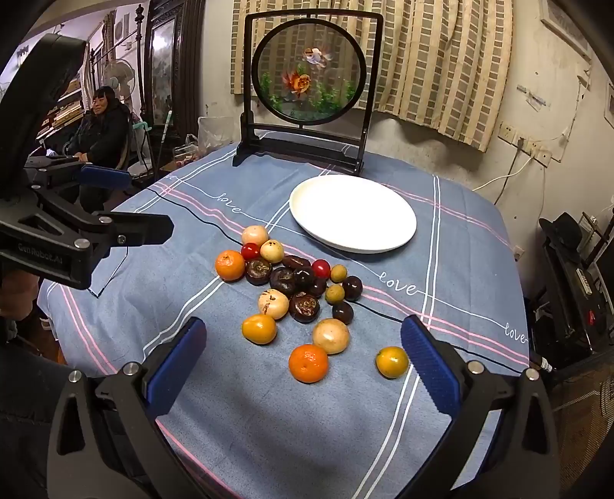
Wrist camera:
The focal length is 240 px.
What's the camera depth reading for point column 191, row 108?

1322 mm

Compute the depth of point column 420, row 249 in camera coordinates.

409 mm

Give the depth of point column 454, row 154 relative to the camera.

930 mm

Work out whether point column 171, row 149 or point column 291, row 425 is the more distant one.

Point column 171, row 149

